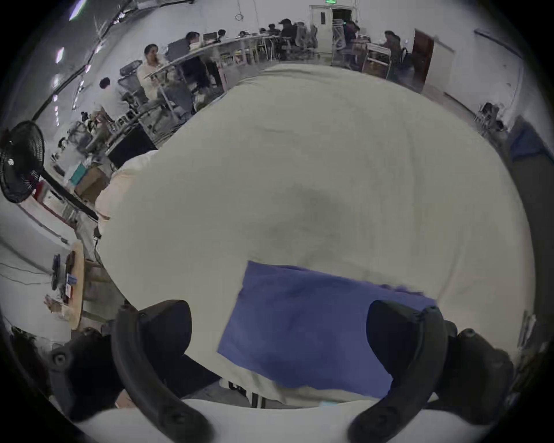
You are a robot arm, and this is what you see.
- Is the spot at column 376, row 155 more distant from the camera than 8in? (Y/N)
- Y.
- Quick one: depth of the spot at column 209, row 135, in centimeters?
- Roughly 40.5cm.
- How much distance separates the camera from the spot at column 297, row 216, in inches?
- Close to 10.3in.
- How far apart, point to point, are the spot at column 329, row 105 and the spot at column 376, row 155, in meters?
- It comes to 0.255m.
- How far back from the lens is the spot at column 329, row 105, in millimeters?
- The depth is 420mm.
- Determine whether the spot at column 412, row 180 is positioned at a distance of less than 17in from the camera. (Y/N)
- Y.
